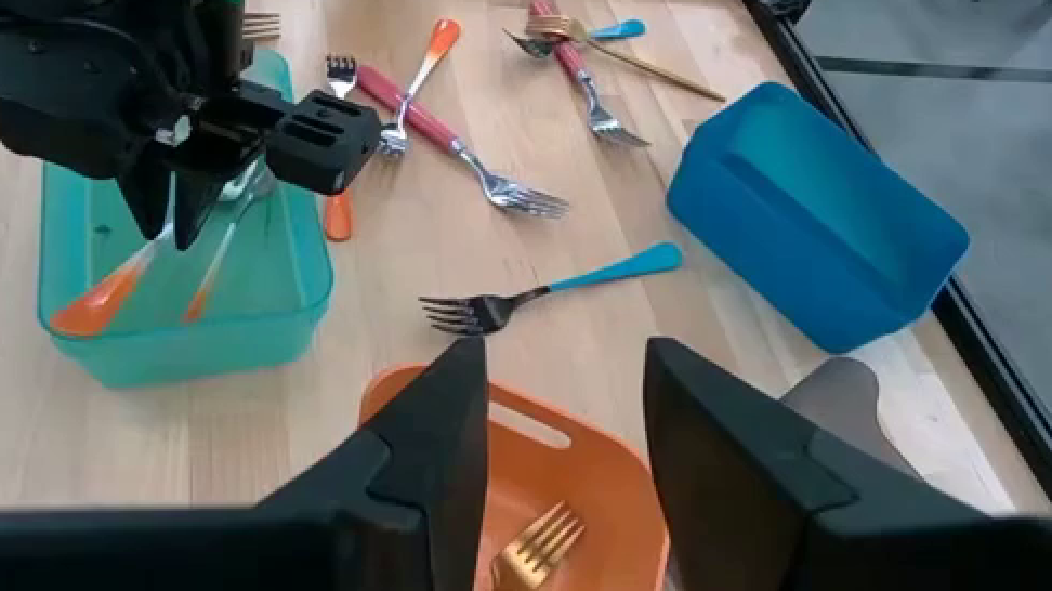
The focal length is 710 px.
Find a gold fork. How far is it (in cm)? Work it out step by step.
Pixel: (533, 553)
Opposite edges: (501, 550), (539, 588)
Size in pixels = √((539 - 501)² + (588 - 550)²) = 54 px
Physical size ≈ 2.6 cm
Depth = focal length · physical size / size in pixels = 710 · 2.6 / 54 = 34.2 cm
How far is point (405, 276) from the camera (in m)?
0.432
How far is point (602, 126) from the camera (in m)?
0.546
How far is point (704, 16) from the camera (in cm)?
69.1
